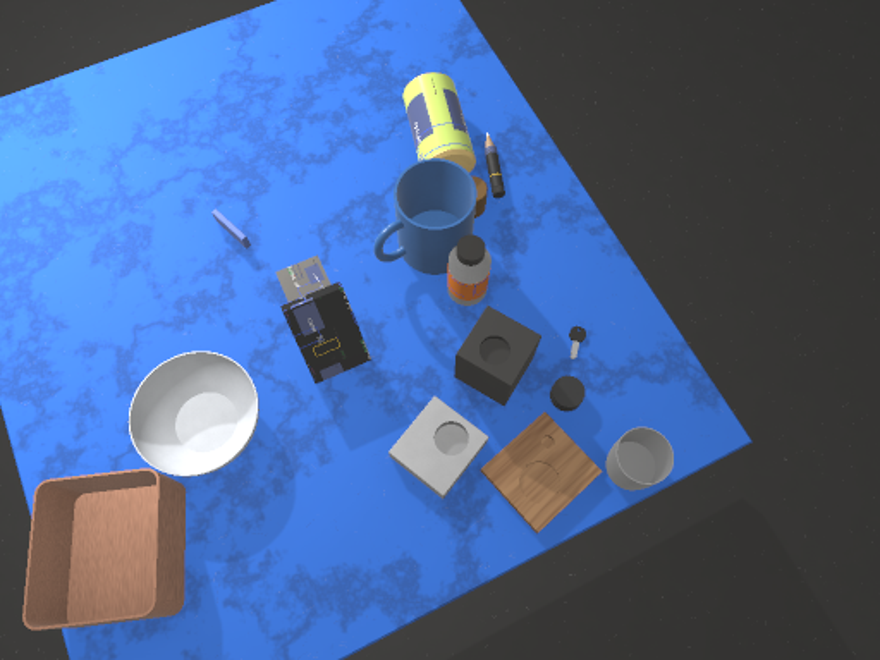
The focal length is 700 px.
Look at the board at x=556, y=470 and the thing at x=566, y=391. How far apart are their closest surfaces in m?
Roughly 0.015 m
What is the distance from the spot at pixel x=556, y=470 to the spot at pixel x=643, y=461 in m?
Roughly 0.094 m
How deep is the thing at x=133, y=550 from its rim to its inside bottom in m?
Roughly 0.074 m
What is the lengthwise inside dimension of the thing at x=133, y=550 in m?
Roughly 0.126 m
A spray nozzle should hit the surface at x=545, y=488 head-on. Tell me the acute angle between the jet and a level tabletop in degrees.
Roughly 89°
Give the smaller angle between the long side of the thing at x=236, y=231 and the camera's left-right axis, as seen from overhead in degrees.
Roughly 43°
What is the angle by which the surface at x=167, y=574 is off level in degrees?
Roughly 90°
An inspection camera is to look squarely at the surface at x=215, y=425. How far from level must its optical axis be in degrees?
Roughly 90°
